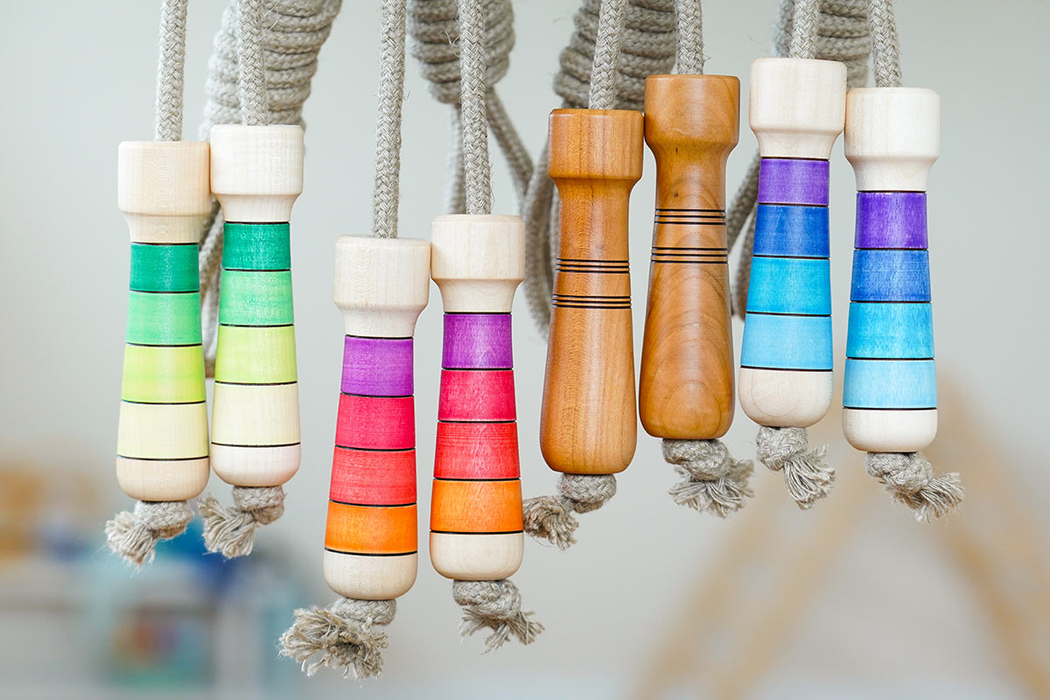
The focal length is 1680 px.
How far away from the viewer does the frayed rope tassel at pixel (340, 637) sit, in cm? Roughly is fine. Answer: About 57 centimeters.
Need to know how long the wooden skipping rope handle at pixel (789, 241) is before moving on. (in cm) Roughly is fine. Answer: About 12 centimeters.
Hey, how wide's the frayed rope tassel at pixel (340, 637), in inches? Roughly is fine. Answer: About 1 inch.
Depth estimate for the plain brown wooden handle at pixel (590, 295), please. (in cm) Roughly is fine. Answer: About 59 centimeters.
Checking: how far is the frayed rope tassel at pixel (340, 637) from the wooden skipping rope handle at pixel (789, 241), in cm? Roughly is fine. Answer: About 20 centimeters.
